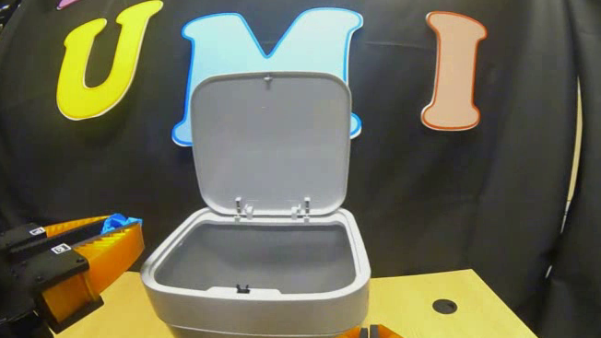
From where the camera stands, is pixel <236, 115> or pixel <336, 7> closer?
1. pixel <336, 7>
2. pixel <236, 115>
2
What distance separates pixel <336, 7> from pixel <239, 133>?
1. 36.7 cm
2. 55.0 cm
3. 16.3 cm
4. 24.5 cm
1
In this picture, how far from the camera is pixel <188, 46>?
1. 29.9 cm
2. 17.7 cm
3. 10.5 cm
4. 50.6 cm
4
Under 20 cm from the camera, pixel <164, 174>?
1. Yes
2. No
2
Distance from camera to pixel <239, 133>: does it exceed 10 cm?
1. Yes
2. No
1
